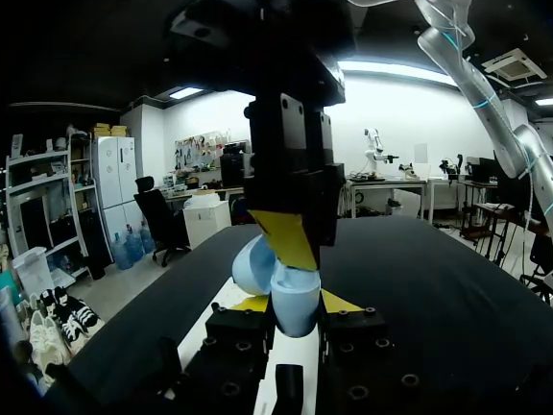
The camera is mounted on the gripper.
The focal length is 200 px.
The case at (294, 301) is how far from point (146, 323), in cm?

The distance is about 28.0 cm.

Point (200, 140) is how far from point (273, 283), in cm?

The distance is about 366.8 cm.

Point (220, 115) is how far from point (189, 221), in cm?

The distance is about 196.6 cm.

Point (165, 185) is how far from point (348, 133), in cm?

The distance is about 324.8 cm.

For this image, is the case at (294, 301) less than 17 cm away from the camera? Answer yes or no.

yes

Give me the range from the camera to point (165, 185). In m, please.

3.327 m.

